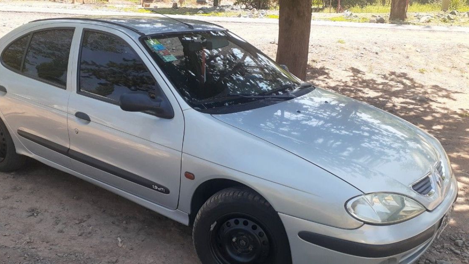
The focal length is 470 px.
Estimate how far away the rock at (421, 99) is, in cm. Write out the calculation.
Edges: (410, 97), (430, 101)
Physical size: about 35.8 cm
Size in pixels = sqrt((430 - 410)^2 + (101 - 97)^2) = 20 px
Depth = focal length * physical size / size in pixels = 470 * 35.8 / 20 = 841.3 cm
